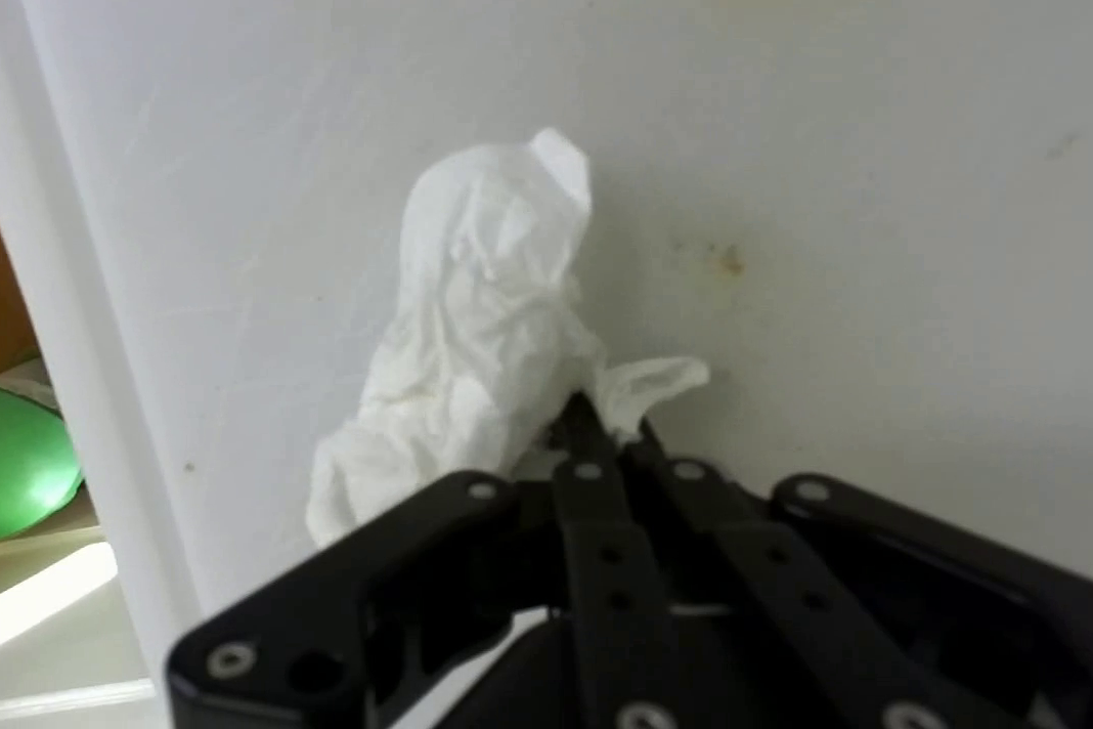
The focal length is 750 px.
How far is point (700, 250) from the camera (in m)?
0.160
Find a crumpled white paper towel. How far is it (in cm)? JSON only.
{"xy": [479, 329], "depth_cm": 14.9}
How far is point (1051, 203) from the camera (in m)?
0.153
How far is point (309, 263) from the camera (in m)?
0.167
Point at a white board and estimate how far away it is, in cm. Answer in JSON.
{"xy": [203, 247], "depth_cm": 16.7}
